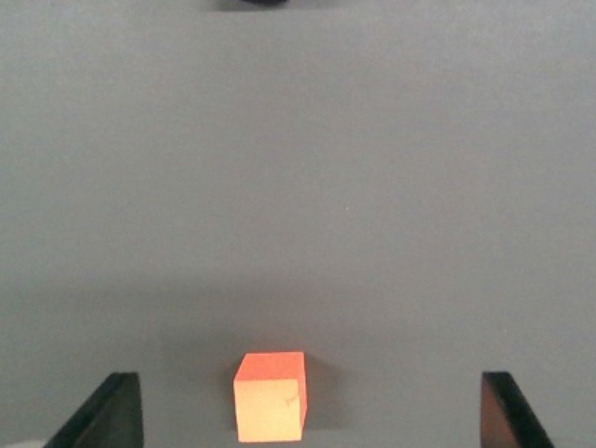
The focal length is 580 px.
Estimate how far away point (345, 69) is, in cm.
55.4
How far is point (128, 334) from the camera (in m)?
0.600
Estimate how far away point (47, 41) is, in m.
0.559
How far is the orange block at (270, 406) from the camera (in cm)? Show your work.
Actual size ≈ 8.4 cm
Edges: (270, 352), (270, 442)
Size in pixels = 442 - 352 = 90 px
Depth = focal length * actual size / size in pixels = 580 * 8.4 / 90 = 54.1 cm
